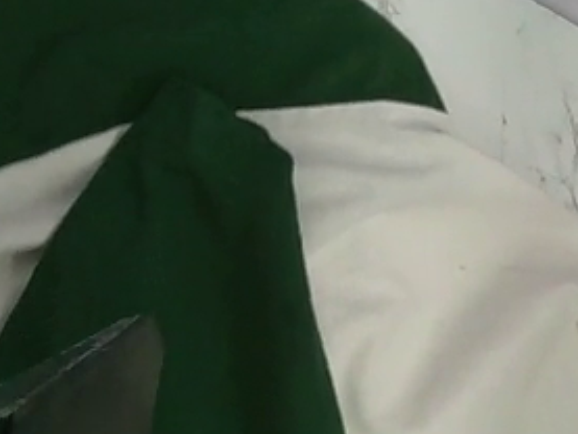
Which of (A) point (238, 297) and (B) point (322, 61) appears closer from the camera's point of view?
(A) point (238, 297)

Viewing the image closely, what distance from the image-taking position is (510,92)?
48.7 centimetres

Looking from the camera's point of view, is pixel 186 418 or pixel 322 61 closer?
pixel 186 418

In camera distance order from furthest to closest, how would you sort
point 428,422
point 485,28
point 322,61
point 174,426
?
point 485,28
point 428,422
point 322,61
point 174,426

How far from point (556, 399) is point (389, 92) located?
0.702 feet

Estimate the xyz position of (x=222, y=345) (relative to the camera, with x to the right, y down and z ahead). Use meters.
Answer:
(-0.026, 0.052, 0.335)

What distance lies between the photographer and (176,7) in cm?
34.4

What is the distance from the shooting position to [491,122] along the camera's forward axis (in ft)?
1.551

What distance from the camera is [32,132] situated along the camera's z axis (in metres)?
0.317

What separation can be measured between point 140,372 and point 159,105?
0.695 feet

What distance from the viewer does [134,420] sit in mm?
140

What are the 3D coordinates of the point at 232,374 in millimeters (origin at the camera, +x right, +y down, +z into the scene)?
(-22, 63, 332)

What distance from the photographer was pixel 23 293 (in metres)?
0.311

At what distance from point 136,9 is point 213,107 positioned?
4.9 centimetres

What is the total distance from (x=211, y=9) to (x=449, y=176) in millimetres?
140

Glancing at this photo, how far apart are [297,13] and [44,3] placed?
0.331 ft

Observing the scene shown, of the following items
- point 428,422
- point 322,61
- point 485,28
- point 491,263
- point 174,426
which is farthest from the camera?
point 485,28

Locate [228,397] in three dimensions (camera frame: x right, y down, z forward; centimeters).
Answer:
(-2.3, 7.2, 33.1)

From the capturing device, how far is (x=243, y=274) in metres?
0.342

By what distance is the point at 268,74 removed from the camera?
13.98 inches

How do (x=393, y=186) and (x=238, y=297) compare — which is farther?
(x=393, y=186)

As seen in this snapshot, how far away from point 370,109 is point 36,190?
0.145m

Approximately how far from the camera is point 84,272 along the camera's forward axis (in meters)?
0.325
